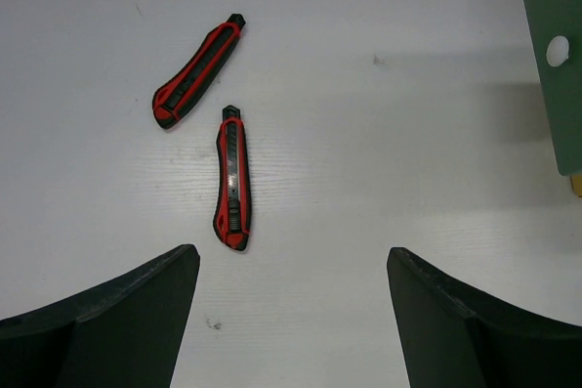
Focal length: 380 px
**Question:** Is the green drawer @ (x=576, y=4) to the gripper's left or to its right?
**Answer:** Looks like right.

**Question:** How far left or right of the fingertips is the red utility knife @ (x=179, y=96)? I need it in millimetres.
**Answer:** 136 mm left, approximately.

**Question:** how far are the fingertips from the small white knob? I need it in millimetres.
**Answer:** 268 mm.

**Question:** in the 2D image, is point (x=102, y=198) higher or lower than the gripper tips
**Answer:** In the 2D image, point (x=102, y=198) appears higher than the gripper tips.

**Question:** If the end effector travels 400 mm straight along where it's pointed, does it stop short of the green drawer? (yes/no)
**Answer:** No

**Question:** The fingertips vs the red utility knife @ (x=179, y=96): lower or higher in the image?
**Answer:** In the image, the fingertips appear lower than the red utility knife @ (x=179, y=96).

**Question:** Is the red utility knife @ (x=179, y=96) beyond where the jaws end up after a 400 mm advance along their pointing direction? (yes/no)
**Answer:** No

